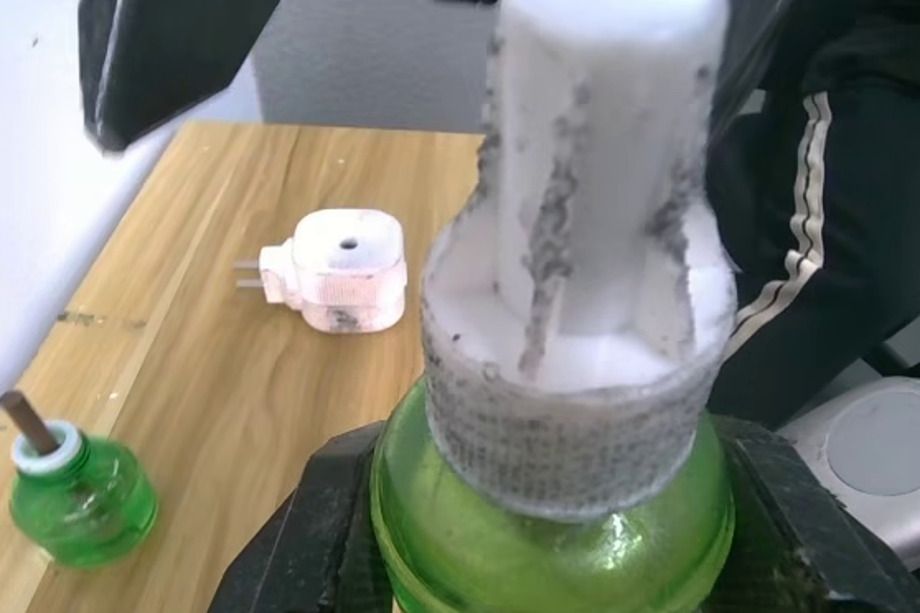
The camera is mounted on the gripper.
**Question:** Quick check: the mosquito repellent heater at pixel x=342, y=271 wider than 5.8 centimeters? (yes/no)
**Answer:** yes

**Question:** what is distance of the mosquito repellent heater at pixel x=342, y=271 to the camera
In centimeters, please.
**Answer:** 31.5 centimeters

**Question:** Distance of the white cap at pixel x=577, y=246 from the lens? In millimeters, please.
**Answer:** 51 millimeters

